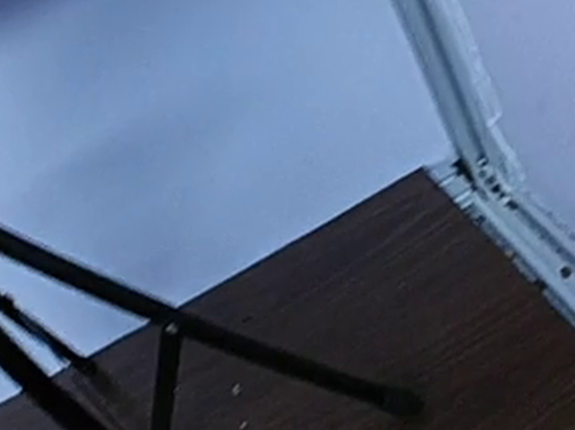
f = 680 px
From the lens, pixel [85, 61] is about 19.5 in away.
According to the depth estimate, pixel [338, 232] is 22.9 in from the camera.
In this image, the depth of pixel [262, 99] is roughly 21.2 in.
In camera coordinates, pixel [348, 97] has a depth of 21.8 in.
